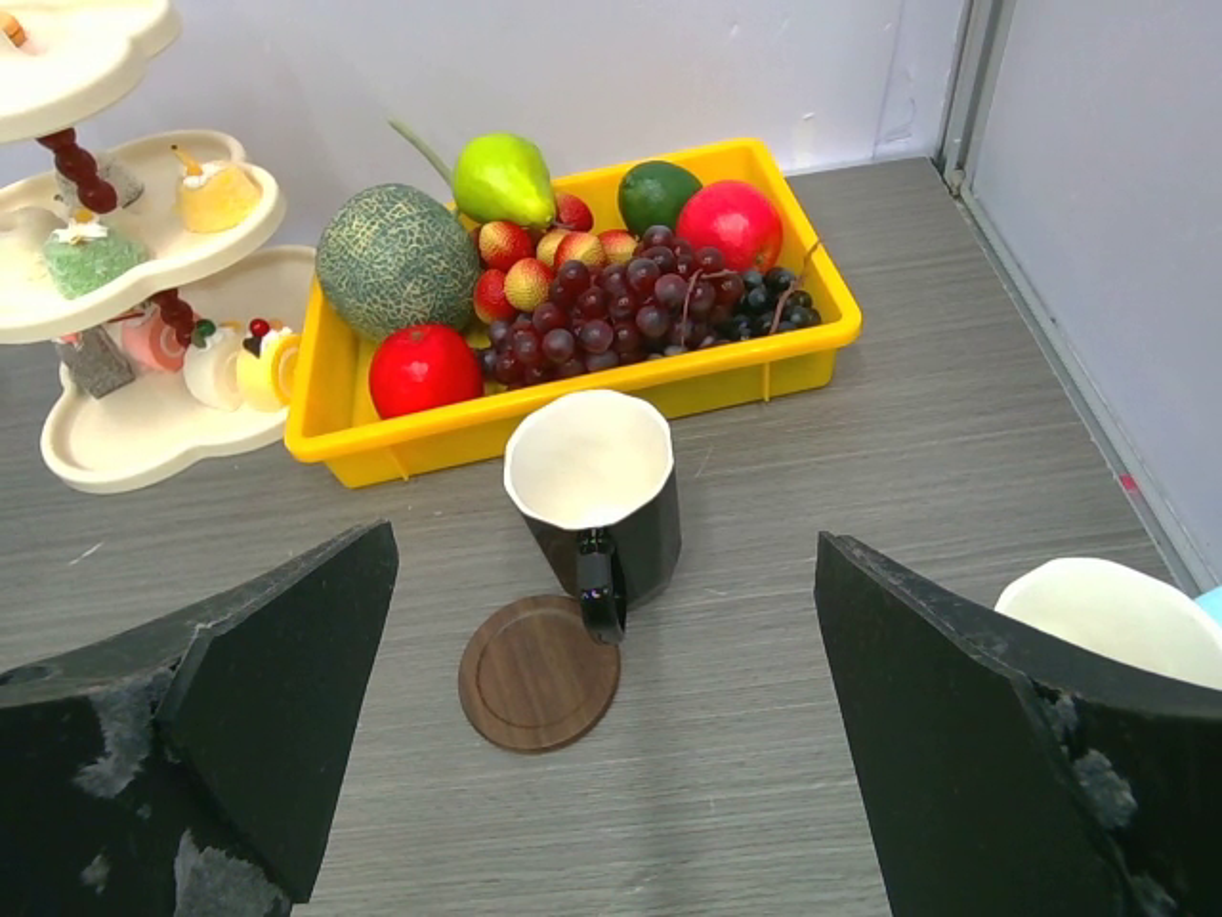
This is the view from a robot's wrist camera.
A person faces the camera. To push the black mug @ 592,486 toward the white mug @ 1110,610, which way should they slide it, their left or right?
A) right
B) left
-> B
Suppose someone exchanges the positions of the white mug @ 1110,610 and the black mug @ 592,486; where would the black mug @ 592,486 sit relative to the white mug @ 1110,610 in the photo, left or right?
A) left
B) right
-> B
